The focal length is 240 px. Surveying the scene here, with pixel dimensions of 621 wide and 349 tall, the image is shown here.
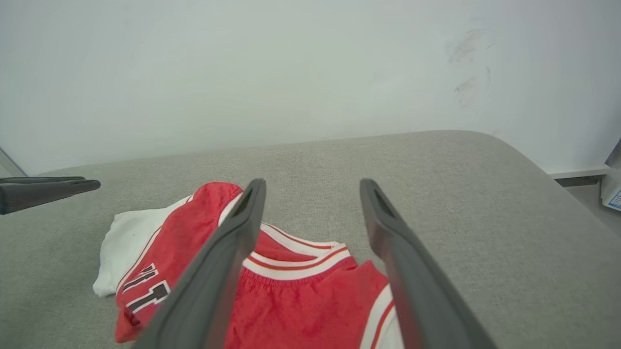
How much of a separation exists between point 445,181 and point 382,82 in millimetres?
326

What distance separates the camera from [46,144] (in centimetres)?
68.9

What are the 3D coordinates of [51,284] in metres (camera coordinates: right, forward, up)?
(-0.297, 0.252, -0.130)

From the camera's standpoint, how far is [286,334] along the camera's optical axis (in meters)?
0.175

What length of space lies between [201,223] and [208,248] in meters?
0.191

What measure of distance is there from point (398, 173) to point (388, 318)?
0.203 metres

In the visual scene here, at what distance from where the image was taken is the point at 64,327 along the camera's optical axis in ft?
0.704

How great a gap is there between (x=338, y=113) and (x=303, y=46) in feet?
0.581

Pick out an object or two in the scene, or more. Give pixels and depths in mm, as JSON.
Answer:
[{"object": "garment", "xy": [301, 300], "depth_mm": 194}]

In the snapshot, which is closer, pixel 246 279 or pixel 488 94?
pixel 246 279

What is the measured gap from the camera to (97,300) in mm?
233

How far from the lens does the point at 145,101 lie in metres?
0.598

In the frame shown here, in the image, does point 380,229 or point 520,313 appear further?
point 520,313

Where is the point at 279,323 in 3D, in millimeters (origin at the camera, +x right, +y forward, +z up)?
(-23, 181, -118)

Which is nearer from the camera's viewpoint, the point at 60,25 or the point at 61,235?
the point at 61,235

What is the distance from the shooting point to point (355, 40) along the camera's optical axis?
508 millimetres

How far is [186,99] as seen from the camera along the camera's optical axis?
23.35 inches

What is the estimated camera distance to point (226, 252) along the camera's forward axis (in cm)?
7.0
